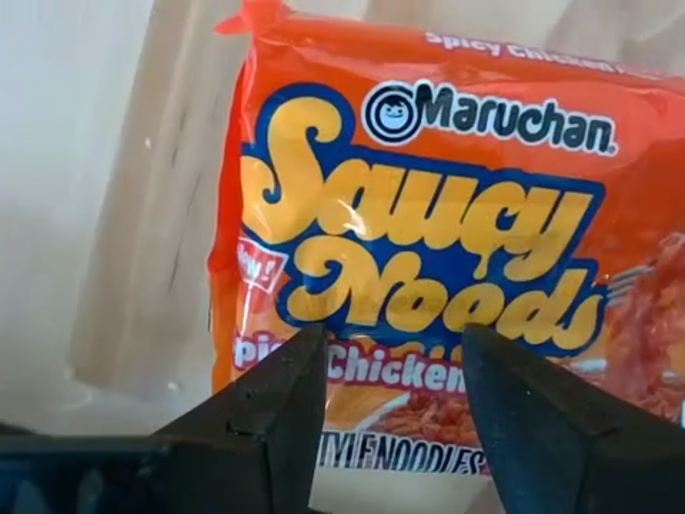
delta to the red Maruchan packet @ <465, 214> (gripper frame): 13 millimeters right, then 32 millimeters up, then 5 millimeters back
